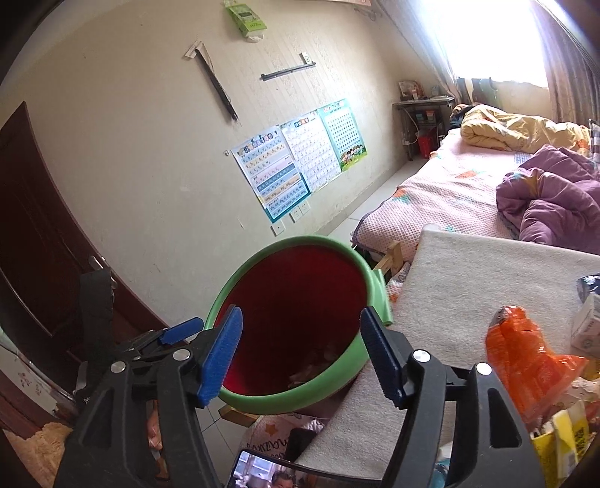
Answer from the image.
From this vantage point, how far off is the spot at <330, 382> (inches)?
6.8
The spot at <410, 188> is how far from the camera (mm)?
1043
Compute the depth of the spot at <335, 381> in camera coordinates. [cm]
17.5
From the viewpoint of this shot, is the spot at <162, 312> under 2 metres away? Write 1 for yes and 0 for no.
1
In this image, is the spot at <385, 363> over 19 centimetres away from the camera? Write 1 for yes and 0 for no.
0
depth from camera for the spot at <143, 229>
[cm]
110.3
